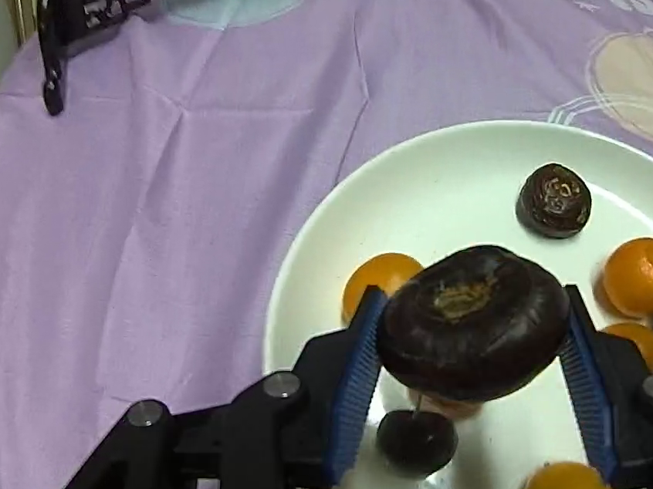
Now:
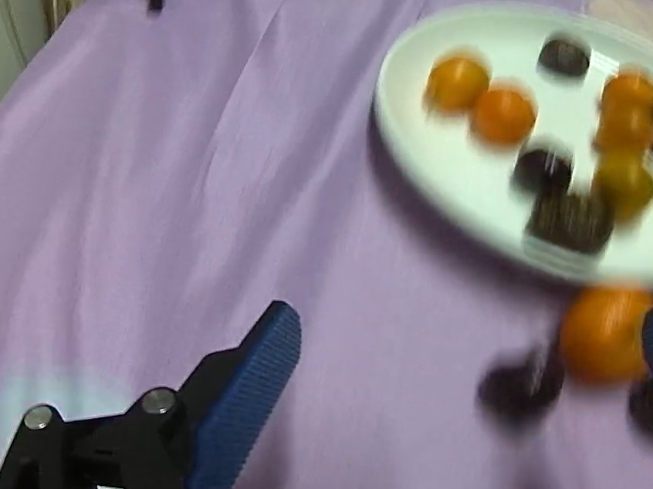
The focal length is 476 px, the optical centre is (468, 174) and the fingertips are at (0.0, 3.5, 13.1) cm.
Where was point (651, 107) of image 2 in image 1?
out of view
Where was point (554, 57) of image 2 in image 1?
[539, 204]
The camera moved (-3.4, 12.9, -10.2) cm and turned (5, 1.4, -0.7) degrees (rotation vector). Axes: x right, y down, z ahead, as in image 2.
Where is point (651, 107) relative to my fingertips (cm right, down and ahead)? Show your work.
Match in image 1: out of view, so can't triangulate
Depth: about 31.4 cm
Right of the camera: about 12.8 cm
Down from the camera: about -4.7 cm
Offset = (right, down, depth) - fingertips = (12.8, -4.7, 31.4) - (0.0, 3.5, 13.1) = (12.8, -8.2, 18.3) cm
Between the fingers? no
